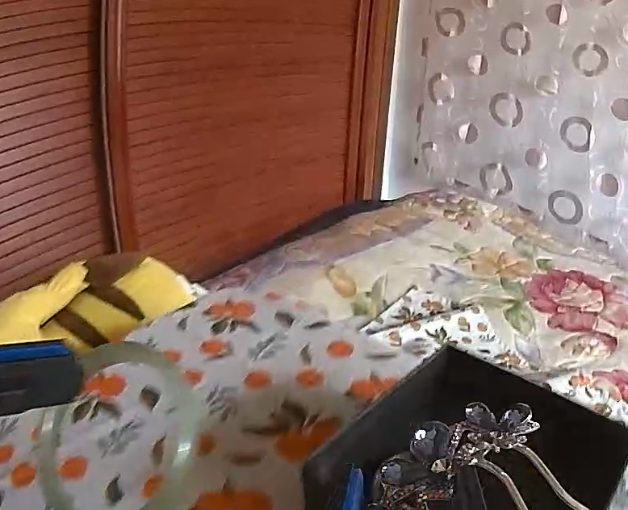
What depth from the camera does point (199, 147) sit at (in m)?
0.994

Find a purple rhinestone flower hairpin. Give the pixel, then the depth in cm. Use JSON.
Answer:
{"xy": [435, 485], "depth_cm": 10.8}

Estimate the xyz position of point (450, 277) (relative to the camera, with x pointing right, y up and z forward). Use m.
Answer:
(0.299, -0.047, 1.064)

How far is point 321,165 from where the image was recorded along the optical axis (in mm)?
1301

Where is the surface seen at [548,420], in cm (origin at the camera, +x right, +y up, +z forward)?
(12.9, -8.9, 24.1)

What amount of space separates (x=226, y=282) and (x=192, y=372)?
0.577 metres

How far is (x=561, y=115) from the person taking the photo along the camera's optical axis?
180.0 cm

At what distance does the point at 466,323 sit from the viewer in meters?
0.889

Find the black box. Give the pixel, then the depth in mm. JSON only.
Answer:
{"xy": [580, 453], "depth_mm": 226}

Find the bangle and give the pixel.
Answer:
[120,445]

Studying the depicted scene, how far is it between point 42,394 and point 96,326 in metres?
0.461

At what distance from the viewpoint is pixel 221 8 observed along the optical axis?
0.917m

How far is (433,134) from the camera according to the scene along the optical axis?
2.222 metres

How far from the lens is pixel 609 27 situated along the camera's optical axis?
5.090 feet

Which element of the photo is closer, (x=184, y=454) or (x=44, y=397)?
(x=44, y=397)

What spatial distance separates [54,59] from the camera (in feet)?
2.394

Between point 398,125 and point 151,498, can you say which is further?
point 398,125

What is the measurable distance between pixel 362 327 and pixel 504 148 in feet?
4.805

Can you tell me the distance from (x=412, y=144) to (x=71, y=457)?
2.219m
